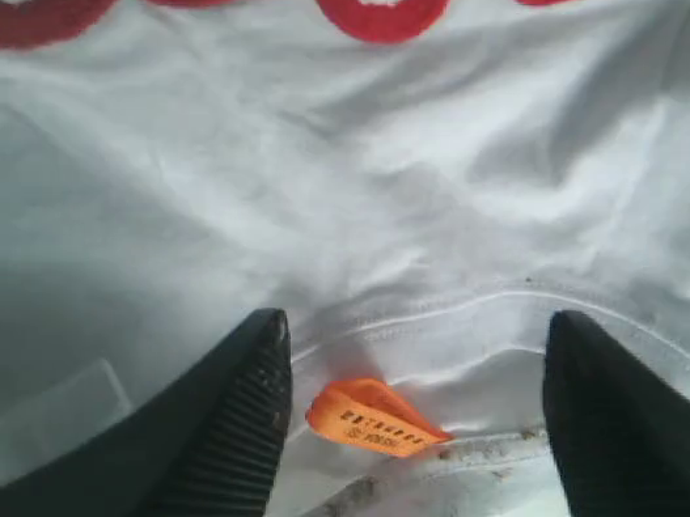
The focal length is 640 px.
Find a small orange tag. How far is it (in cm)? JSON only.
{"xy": [375, 419], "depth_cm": 17.1}
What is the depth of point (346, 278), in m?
0.181
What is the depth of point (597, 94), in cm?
19.0
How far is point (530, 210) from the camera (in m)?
0.192
